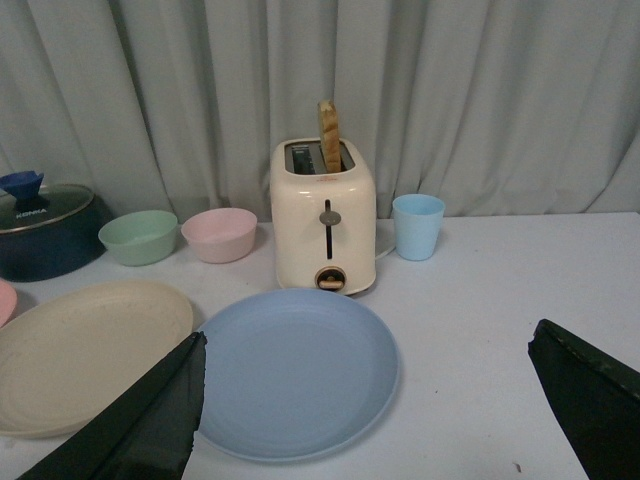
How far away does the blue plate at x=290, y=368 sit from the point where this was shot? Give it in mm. About 427 mm
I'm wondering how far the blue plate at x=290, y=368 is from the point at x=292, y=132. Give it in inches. About 14.2 in
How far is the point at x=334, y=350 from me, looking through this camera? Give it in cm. About 44.7 cm
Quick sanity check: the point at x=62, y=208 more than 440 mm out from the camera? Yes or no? Yes
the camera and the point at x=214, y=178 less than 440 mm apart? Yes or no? No
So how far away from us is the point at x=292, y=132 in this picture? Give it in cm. About 61.7 cm
